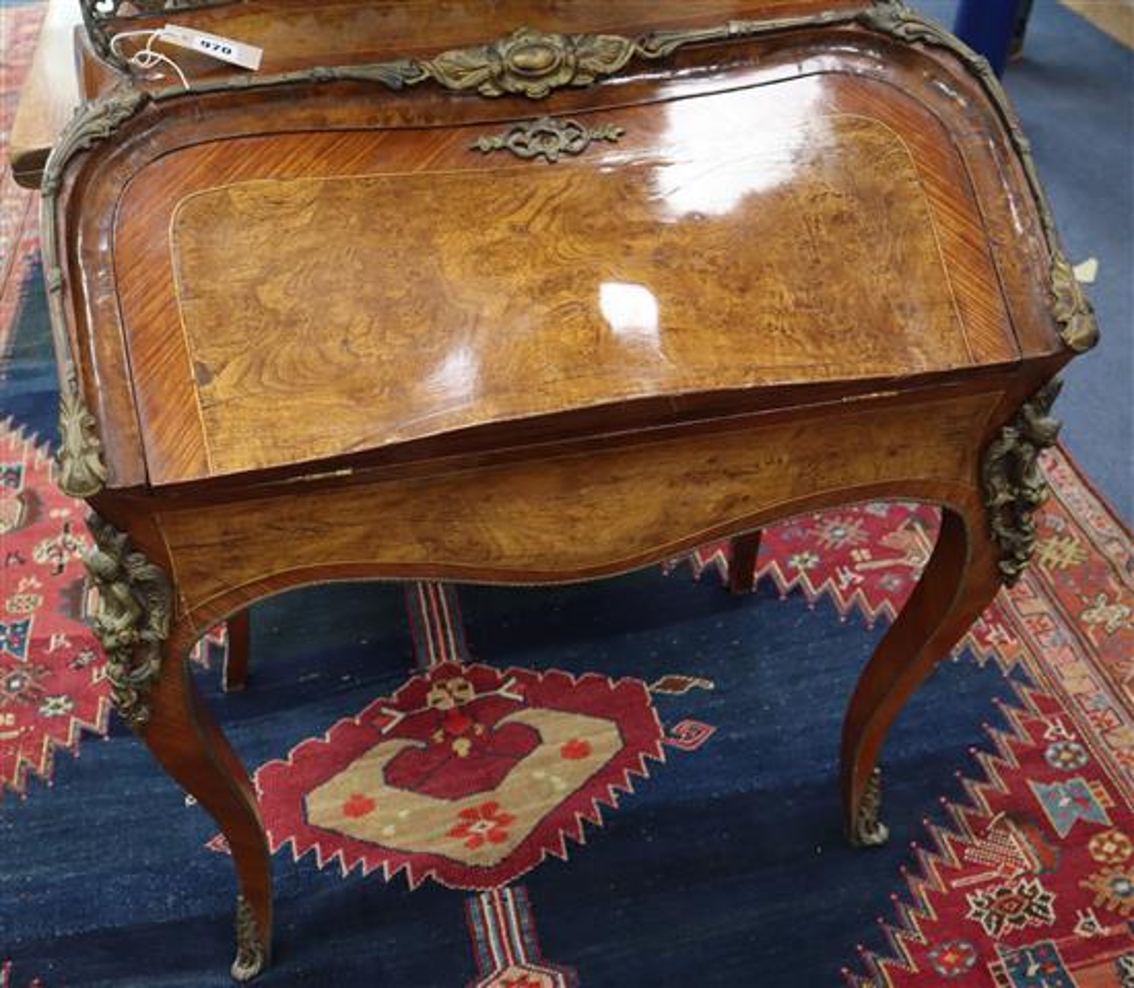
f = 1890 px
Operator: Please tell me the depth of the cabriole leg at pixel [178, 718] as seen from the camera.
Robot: 1.734 metres.
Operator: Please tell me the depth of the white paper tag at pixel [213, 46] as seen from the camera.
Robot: 1.696 metres.
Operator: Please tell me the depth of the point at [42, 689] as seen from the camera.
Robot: 2.392 metres.
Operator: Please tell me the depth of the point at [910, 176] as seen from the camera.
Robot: 1.703 metres.
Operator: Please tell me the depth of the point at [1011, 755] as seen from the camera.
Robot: 2.278 metres.
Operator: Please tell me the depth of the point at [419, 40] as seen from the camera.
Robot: 1.748 metres.
